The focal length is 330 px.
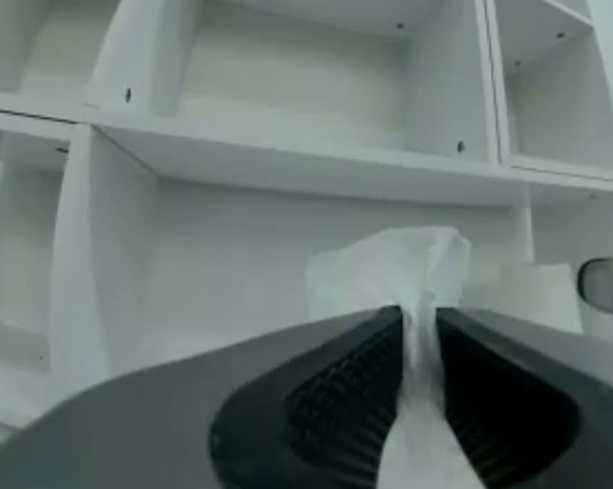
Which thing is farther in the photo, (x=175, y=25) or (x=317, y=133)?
(x=317, y=133)

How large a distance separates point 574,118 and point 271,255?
0.576 meters

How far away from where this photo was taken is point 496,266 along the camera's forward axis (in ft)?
1.925

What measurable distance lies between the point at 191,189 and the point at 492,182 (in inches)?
16.22

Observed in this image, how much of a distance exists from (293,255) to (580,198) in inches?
18.86

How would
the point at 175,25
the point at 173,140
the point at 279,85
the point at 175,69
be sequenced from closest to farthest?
the point at 173,140 < the point at 175,25 < the point at 175,69 < the point at 279,85

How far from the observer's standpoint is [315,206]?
1.731 feet

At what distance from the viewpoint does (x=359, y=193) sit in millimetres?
488

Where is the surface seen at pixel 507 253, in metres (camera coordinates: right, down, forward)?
(0.387, 0.037, 0.591)

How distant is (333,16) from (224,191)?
13.80 inches

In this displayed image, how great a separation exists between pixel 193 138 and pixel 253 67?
0.305 m

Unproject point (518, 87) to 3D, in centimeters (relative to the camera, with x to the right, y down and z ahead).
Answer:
(45.8, -33.2, 57.2)

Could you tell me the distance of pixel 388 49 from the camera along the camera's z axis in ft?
1.797

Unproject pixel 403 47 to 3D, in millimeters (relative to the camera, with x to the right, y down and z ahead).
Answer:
(173, -378, 550)

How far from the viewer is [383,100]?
1.795ft

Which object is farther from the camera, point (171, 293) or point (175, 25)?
point (171, 293)

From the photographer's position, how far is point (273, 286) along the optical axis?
1.707 feet

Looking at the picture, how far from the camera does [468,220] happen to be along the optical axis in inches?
22.64

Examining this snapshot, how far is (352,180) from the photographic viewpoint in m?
0.394

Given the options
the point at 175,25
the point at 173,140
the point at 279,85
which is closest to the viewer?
the point at 173,140

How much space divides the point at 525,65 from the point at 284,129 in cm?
53.2

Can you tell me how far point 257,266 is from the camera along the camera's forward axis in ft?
1.693

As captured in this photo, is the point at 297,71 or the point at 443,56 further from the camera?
the point at 297,71
